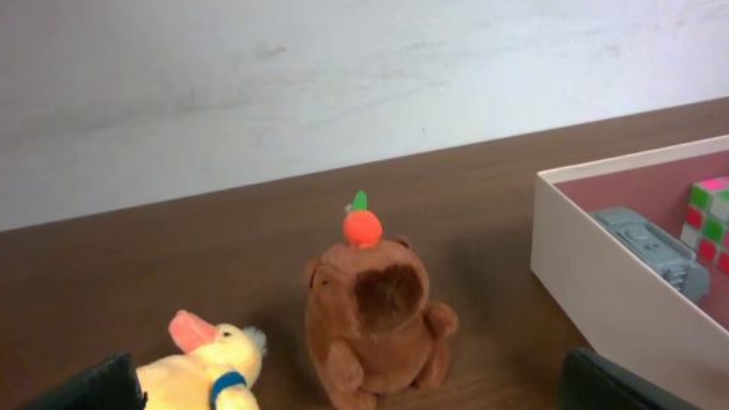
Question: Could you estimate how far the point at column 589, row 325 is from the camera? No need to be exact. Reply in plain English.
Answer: Looks like 30 centimeters.

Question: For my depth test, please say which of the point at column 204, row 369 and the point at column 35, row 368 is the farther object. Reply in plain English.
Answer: That's the point at column 35, row 368.

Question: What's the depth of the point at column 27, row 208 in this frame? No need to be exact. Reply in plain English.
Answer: That's 60 centimeters.

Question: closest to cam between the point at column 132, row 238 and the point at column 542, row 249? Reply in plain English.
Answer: The point at column 542, row 249.

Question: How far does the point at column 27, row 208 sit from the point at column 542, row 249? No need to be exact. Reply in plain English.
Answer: Estimated: 66 centimeters.

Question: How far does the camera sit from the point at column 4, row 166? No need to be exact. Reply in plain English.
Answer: Around 57 centimeters.

